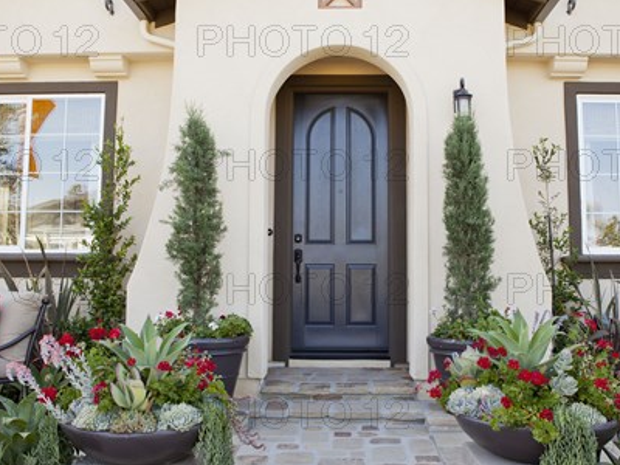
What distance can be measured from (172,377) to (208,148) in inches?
97.4

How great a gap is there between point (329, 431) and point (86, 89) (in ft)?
13.9

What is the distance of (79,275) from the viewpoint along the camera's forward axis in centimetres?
591

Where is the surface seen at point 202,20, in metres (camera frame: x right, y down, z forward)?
(-0.94, -1.86, 5.37)

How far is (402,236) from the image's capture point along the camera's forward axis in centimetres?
598

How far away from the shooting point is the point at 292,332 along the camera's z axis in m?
6.09

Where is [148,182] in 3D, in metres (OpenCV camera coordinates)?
(-1.64, -0.52, 6.31)

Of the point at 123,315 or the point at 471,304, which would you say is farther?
the point at 123,315

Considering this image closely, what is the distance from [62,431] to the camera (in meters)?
3.19

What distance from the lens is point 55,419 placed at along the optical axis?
3.12 meters

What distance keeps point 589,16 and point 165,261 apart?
4823 millimetres

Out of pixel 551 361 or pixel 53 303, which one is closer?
pixel 551 361

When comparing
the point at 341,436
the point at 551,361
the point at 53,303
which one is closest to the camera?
the point at 551,361

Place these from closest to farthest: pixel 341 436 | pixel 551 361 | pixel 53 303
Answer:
pixel 551 361
pixel 341 436
pixel 53 303

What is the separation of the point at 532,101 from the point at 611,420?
4.01 m

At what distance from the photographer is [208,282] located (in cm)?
508

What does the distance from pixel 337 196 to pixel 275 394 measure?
204 cm

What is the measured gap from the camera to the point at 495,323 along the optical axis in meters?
3.69

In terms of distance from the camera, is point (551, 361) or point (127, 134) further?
point (127, 134)

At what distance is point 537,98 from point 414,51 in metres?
1.66

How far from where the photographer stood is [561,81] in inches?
241

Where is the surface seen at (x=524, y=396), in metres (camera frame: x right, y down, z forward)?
(1.02, 0.77, 2.87)

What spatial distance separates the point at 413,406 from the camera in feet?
16.4
